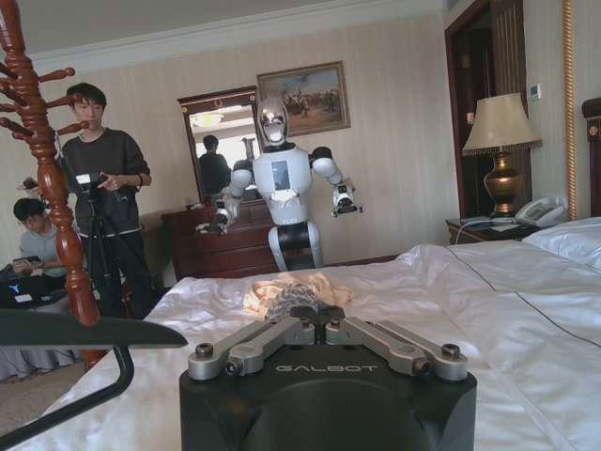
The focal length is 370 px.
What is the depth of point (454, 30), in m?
3.145
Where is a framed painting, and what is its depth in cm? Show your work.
Pixel: (312, 91)
Edge pixels: (299, 67), (309, 132)
Apparent size = √((309 − 299)² + (132 − 67)²) = 66 px
Real size ≈ 60.4 cm
Distance from the camera = focal length × real size ÷ apparent size = 370 × 60.4 ÷ 66 = 338.6 cm
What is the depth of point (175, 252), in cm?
327.9
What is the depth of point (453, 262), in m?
1.326
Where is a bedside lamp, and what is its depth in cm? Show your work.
Pixel: (501, 124)
Edge pixels: (487, 190), (517, 93)
Apparent size = √((517 − 487)² + (190 − 93)²) = 102 px
Real size ≈ 58.3 cm
Distance from the camera = focal length × real size ÷ apparent size = 370 × 58.3 ÷ 102 = 211.5 cm
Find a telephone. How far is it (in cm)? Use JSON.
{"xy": [546, 211], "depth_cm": 195.7}
